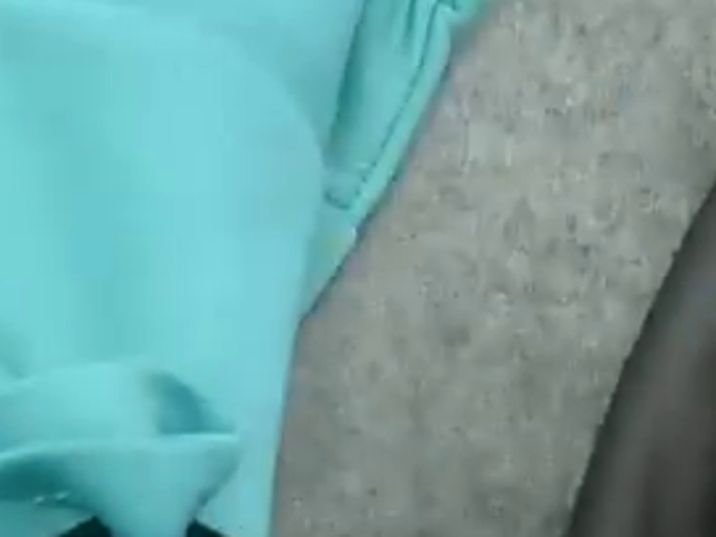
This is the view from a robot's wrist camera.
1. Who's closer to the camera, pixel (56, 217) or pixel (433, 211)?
pixel (56, 217)
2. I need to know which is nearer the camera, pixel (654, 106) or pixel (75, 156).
pixel (75, 156)
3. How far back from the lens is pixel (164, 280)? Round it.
6 inches
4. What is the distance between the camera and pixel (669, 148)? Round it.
9 inches
